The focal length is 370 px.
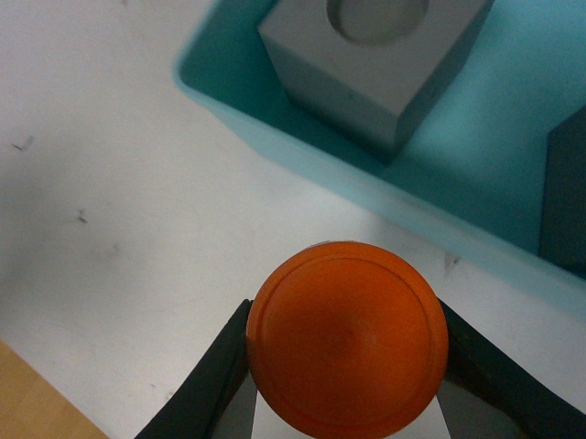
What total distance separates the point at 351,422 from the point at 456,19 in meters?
0.184

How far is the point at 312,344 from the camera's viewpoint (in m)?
0.085

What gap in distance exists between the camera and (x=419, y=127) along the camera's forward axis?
0.250 meters

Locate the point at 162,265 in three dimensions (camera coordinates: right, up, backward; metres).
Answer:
(-0.095, -0.030, -0.262)

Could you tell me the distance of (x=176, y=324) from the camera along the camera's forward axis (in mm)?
254

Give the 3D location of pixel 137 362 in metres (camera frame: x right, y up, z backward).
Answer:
(-0.110, -0.098, -0.255)

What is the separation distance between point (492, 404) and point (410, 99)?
14.2 cm

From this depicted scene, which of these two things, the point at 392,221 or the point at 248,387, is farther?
the point at 392,221

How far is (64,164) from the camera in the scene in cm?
28.8

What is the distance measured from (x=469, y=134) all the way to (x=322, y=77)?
0.118 metres

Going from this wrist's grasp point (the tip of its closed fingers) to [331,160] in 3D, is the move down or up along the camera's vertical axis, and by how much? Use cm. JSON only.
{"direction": "up", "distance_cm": 5.0}

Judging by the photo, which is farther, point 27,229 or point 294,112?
point 27,229

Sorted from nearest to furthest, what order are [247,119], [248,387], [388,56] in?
1. [248,387]
2. [247,119]
3. [388,56]

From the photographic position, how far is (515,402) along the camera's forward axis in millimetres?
63

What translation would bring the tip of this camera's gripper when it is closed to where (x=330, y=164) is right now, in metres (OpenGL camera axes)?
(0.008, 0.048, -0.055)

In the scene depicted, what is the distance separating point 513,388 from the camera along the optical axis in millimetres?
66

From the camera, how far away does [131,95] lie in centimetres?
29.0

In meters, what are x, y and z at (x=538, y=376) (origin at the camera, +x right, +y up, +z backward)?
(0.150, -0.094, -0.221)

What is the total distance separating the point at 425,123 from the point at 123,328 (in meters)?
0.257

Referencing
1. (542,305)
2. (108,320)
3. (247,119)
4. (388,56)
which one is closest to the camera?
(247,119)

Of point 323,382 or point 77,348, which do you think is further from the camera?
point 77,348

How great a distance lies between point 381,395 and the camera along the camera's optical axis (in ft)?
0.271

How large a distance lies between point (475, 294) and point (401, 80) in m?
0.145

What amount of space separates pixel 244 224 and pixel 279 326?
0.177 meters

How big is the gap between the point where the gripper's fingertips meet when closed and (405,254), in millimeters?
159

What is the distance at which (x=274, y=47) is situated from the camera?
7.61 inches

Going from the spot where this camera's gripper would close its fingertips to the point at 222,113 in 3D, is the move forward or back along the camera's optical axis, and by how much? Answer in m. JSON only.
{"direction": "forward", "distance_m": 0.067}
